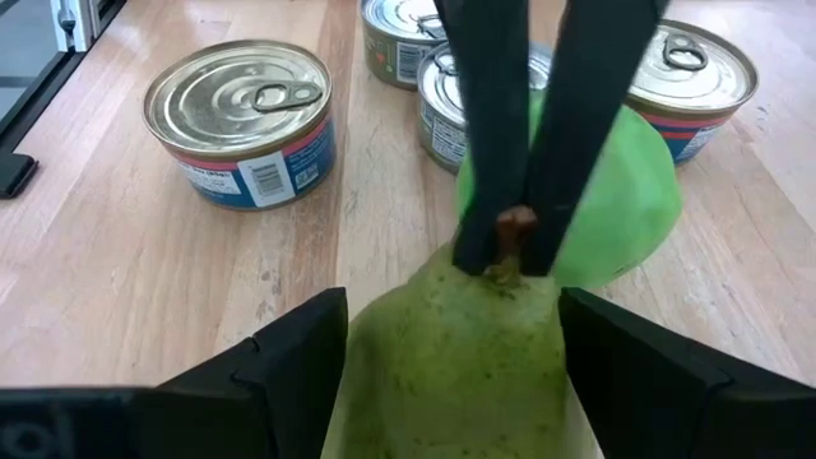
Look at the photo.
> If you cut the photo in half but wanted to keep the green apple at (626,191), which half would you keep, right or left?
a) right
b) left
a
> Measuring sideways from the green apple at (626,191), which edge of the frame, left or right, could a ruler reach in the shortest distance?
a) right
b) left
a
